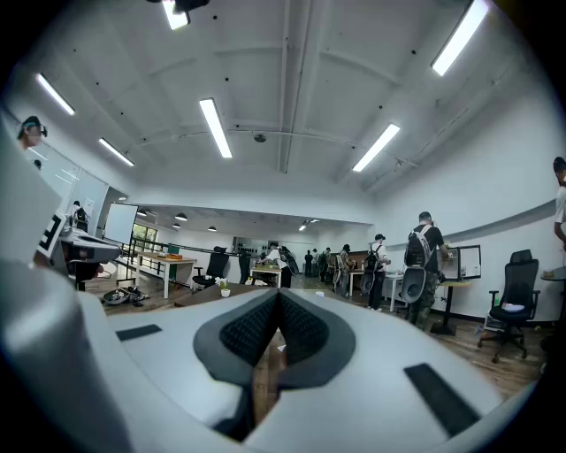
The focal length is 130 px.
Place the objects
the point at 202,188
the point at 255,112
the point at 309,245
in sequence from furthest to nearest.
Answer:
the point at 309,245 > the point at 202,188 > the point at 255,112

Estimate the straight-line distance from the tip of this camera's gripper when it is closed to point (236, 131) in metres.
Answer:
2.521

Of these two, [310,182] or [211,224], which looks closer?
[310,182]

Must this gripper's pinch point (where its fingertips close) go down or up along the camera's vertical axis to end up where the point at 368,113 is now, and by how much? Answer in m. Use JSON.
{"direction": "up", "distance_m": 1.950}

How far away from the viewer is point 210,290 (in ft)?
3.042

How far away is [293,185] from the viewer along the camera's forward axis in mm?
3602

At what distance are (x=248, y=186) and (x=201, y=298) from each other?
3.196 metres

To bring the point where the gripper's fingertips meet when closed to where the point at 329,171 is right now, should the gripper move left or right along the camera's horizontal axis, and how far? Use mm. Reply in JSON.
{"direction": "right", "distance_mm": 1385}

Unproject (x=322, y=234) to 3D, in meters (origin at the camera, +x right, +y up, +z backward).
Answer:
(1.957, -0.548, -6.087)

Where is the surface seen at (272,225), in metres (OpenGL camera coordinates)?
(-0.374, -0.129, -6.189)

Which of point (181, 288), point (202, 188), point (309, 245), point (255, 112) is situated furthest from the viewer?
point (309, 245)

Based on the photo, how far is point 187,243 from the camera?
5.959 meters

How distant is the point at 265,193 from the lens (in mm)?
3510

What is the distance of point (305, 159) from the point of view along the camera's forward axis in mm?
3207

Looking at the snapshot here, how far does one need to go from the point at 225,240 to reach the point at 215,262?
3.400 m

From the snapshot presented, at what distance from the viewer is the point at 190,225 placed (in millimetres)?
6050

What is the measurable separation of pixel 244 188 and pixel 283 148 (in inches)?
58.18

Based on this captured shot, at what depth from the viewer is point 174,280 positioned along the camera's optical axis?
275.1 centimetres

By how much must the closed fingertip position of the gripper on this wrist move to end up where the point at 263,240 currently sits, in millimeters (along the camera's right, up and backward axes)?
(-774, -773, -5984)

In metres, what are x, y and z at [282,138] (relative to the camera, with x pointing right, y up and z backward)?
(0.038, 1.814, -2.595)

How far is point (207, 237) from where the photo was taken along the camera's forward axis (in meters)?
6.039

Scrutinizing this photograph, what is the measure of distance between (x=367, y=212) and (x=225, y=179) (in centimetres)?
424.3

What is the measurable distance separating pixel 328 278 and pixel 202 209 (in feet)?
18.810

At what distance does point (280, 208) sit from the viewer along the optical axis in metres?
3.437

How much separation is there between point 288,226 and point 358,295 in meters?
3.977
